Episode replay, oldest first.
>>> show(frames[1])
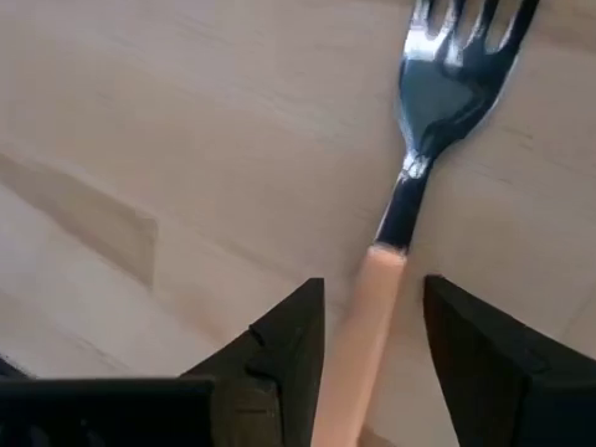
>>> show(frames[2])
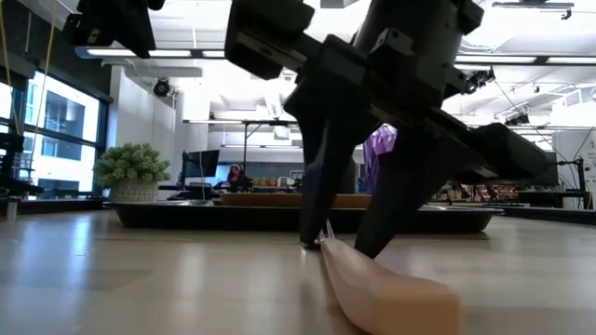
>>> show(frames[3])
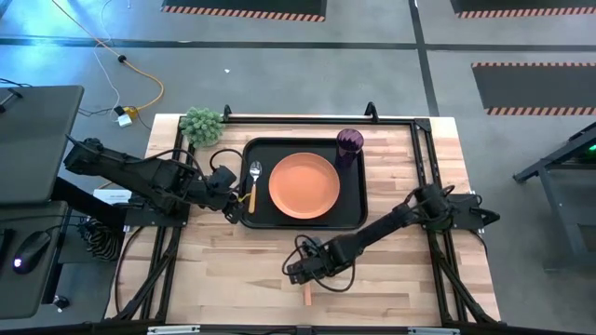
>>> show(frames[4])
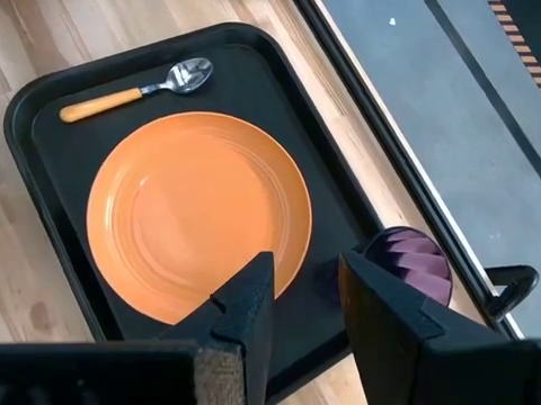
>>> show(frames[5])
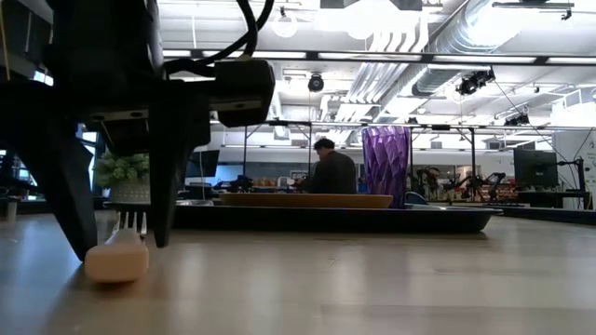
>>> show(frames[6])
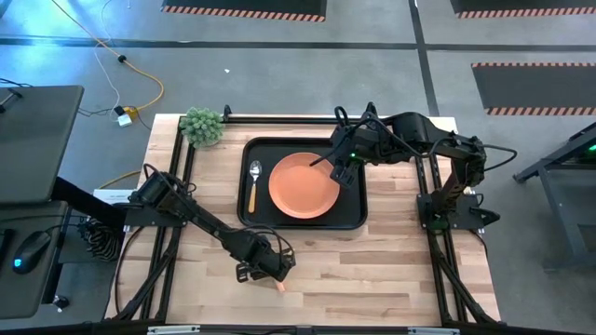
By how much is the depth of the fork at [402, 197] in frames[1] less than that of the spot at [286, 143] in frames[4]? 39.7 centimetres
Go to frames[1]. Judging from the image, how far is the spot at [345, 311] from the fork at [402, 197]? Around 4.2 centimetres
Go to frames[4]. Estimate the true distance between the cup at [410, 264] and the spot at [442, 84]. Around 163.2 centimetres
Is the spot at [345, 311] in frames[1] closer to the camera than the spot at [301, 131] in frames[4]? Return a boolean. True
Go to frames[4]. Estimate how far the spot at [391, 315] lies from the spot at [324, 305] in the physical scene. Around 39.9 centimetres
